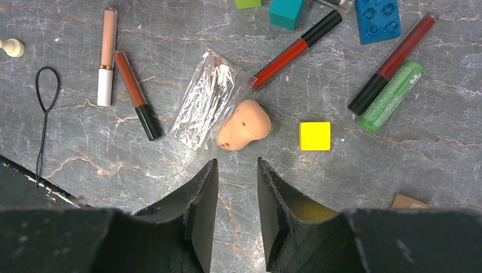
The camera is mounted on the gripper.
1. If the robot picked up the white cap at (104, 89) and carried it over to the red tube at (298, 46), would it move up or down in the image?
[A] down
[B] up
B
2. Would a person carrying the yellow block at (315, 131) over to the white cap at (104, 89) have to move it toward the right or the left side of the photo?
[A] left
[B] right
A
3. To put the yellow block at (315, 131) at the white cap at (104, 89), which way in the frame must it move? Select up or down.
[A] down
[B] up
B
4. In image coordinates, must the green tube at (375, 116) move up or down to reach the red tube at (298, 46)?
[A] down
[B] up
B
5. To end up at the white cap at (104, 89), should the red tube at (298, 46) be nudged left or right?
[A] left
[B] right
A
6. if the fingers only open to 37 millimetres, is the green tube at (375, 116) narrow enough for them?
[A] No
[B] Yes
B
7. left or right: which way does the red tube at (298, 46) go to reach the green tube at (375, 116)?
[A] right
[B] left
A
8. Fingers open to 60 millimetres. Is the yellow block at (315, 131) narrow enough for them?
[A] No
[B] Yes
B
